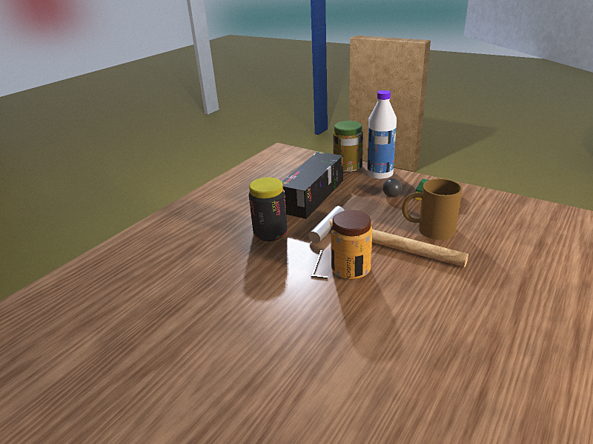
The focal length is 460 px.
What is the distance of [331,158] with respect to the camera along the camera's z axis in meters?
1.087

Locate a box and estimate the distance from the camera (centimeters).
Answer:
[312, 183], 98.2 centimeters

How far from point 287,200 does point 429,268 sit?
0.331 meters

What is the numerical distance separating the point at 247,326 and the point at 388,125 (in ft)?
1.938

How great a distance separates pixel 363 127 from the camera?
2669 mm

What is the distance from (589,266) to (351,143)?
0.562 meters

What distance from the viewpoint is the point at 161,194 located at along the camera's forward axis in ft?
8.346

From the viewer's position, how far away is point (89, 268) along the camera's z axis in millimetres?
878

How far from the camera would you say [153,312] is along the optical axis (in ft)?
2.510

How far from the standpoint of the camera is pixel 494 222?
94.5cm

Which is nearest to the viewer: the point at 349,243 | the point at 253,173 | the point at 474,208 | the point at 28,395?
the point at 28,395

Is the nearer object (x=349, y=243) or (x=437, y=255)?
(x=349, y=243)

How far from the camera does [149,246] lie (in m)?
0.935

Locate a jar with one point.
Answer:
(351, 244)

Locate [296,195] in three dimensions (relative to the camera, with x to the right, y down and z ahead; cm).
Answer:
(-0.1, -5.5, 97.4)

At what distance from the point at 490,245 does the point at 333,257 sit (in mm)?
311

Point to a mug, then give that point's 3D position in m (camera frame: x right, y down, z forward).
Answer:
[436,208], at (0.263, -0.026, 0.869)

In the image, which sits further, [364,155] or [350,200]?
[364,155]

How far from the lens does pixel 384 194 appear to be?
1066 mm

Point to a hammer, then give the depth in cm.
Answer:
(396, 243), 86.7 cm

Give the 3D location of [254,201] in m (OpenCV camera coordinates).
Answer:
(-0.080, -0.039, 0.882)
